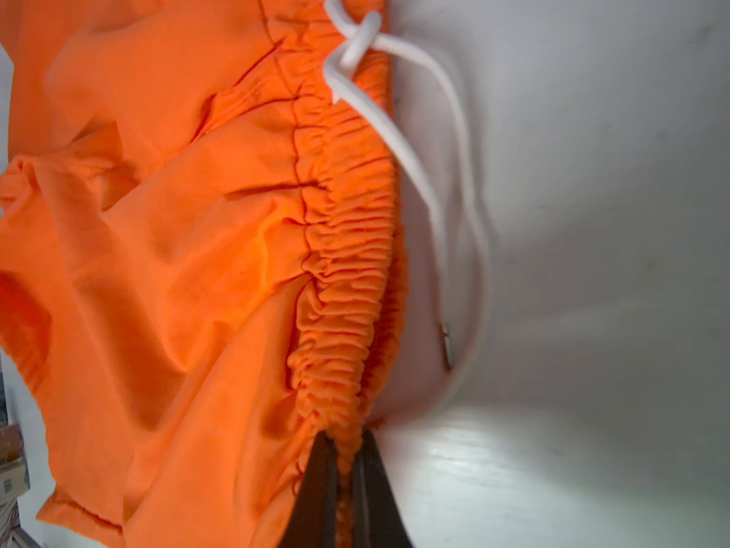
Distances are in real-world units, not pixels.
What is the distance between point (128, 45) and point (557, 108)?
0.224 metres

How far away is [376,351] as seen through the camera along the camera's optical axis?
4.24 inches

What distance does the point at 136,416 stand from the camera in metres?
0.183

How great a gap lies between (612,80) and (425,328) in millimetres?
89

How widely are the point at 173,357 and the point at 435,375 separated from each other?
0.157 metres

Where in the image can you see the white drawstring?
(382, 123)

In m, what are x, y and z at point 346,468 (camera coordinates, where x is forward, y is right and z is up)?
(0.082, -0.005, -0.048)

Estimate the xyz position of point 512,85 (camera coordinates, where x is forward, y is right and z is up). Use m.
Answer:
(0.103, 0.047, 0.057)

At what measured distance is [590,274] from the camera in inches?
3.79

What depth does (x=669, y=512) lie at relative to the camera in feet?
0.300

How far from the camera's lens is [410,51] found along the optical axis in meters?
0.110

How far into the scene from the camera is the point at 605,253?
0.095 meters

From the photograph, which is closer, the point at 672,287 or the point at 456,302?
the point at 672,287

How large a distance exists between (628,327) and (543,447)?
0.043 m

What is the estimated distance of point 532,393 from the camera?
0.105 metres

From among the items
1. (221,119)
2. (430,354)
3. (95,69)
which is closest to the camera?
(430,354)

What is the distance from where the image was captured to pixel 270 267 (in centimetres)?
13.3

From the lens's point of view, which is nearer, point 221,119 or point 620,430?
point 620,430
